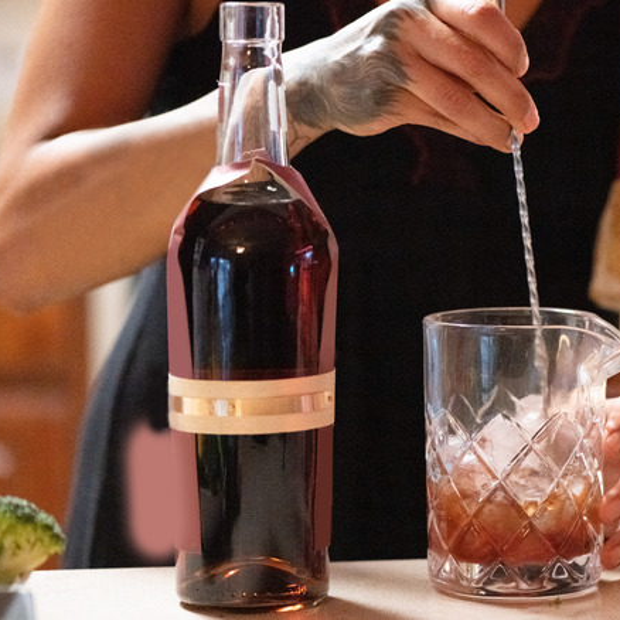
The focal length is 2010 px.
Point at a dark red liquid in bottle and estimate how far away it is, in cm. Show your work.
Pixel: (254, 341)
Edge pixels: (254, 184), (258, 605)
Size in the image = √((258 − 254)² + (605 − 184)²) = 421 px
Physical size ≈ 19.5 cm
Depth = focal length × physical size / size in the image = 2010 × 19.5 / 421 = 93.1 cm
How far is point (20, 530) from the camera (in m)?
0.929
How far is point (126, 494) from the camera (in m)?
1.469
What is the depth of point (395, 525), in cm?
143.9
